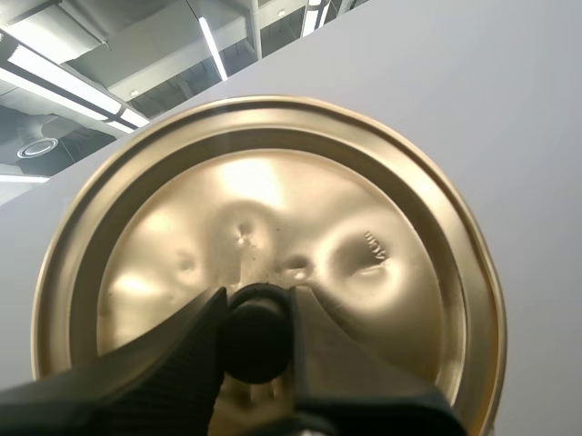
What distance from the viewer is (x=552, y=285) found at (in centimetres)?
18.3

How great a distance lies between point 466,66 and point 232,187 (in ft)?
0.516

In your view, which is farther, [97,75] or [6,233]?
[97,75]

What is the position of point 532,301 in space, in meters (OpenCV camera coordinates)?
(0.123, 0.045, 0.183)

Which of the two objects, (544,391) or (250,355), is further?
(544,391)

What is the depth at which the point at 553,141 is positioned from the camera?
7.59 inches

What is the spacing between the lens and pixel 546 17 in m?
0.204

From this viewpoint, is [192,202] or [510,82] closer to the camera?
[192,202]

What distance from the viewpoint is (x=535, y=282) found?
0.184 m

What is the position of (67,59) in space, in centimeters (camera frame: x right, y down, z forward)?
(-30.1, -20.4, 45.7)

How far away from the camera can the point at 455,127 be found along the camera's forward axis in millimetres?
199

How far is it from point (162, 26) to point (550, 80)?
445 millimetres

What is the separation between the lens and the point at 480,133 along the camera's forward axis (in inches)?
7.78

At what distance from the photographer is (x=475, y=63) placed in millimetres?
203

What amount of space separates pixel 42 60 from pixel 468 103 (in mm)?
485

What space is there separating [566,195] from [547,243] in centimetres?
2.8

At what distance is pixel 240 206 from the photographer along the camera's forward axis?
0.461 ft
